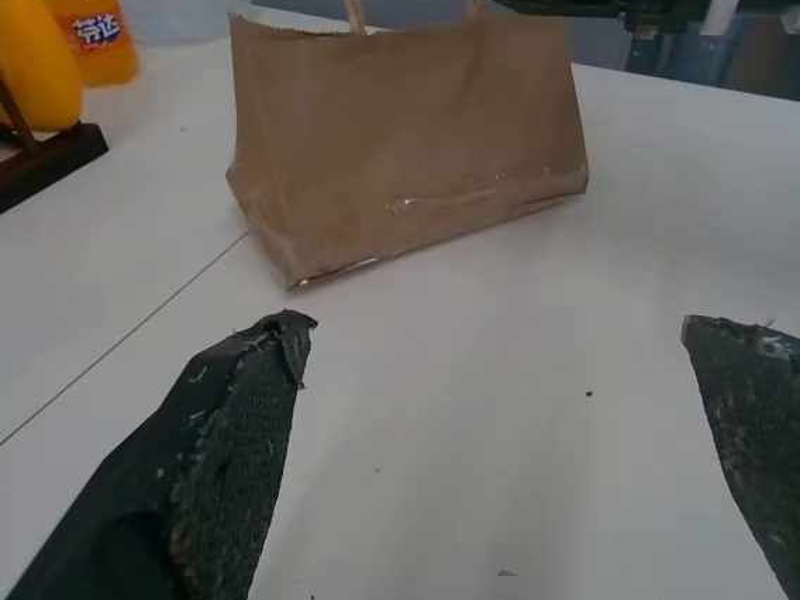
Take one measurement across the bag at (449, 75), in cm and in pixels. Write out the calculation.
Actual span ≈ 19.5 cm
Endpoints: (236, 142), (566, 39)
Apparent span = sqrt((566 - 236)^2 + (142 - 39)^2) = 346 px
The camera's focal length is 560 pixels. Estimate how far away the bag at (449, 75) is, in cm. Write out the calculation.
Depth = focal length * actual span / apparent span = 560 * 19.5 / 346 = 31.6 cm
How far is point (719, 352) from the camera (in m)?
0.09
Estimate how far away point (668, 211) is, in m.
0.38
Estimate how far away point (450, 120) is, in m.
0.32
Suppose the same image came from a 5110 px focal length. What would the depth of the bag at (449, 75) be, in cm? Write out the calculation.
Depth = focal length * actual span / apparent span = 5110 * 19.5 / 346 = 288.0 cm
